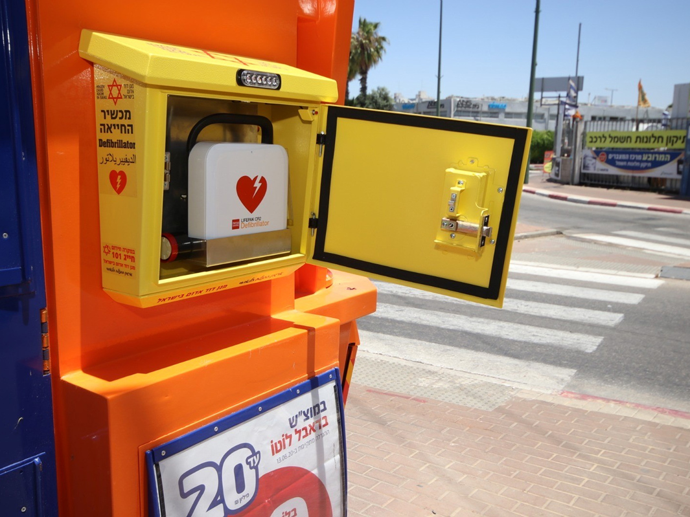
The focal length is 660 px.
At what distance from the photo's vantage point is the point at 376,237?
264 centimetres

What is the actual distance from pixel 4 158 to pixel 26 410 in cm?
75

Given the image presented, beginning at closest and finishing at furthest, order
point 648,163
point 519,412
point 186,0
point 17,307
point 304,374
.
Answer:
point 17,307 → point 186,0 → point 304,374 → point 519,412 → point 648,163

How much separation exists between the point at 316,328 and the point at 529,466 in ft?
8.06

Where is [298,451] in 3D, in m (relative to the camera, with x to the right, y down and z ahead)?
(-0.19, 0.79, 2.69)

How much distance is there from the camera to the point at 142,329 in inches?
90.6

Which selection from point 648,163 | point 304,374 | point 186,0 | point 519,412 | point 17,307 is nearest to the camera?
point 17,307

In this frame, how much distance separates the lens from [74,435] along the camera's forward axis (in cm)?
207

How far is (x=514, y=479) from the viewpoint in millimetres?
4275

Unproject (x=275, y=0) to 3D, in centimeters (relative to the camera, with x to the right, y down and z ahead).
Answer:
(-27, -101, 257)

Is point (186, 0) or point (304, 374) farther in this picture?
point (304, 374)

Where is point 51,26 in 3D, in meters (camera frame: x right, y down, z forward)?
(-0.83, -0.66, 1.87)

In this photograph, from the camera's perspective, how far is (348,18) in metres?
3.14

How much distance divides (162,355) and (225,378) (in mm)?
233

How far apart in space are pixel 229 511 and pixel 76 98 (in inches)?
59.2

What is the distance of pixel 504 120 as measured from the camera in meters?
59.8

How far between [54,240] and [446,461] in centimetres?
330

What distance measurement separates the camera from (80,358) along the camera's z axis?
209 cm

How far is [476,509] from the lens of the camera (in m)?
3.89

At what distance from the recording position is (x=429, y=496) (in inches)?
158

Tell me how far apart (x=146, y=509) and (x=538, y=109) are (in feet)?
237

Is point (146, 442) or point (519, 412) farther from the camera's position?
point (519, 412)

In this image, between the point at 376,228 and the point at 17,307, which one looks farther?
the point at 376,228
